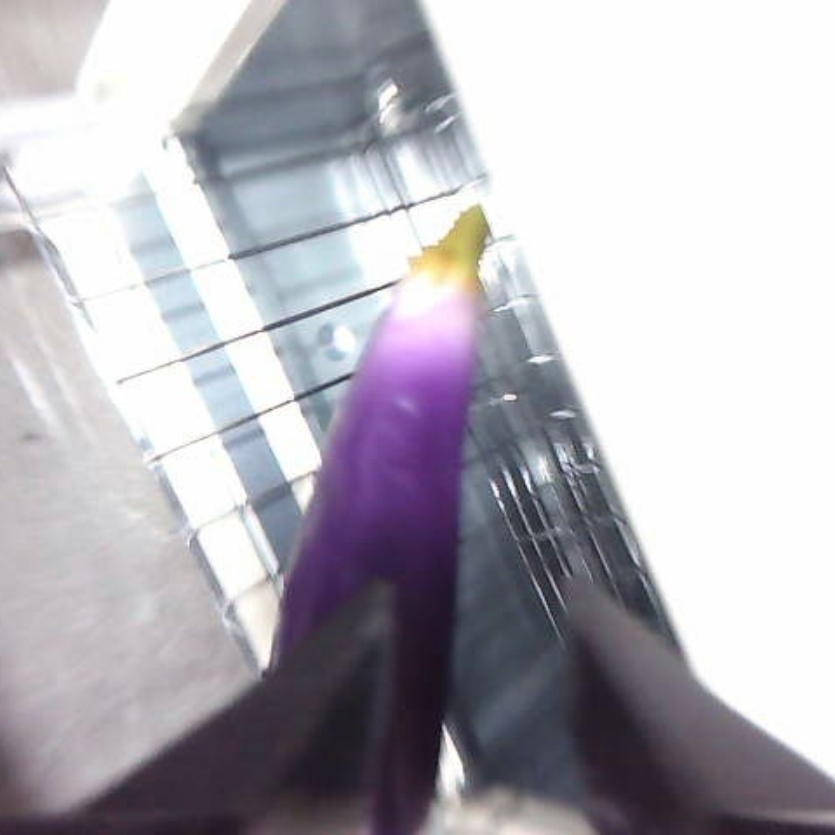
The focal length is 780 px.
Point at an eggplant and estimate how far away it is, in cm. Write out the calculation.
Location: (381, 514)
Opposite edges: (306, 510), (458, 523)
Apparent span = sqrt((458 - 306)**2 + (523 - 510)**2) = 153 px
Physical span ~ 2.5 cm
Depth = focal length * physical span / apparent span = 780 * 2.5 / 153 = 12.7 cm
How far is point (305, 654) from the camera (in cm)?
9.5
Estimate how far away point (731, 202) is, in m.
0.17
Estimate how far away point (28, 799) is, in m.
0.25
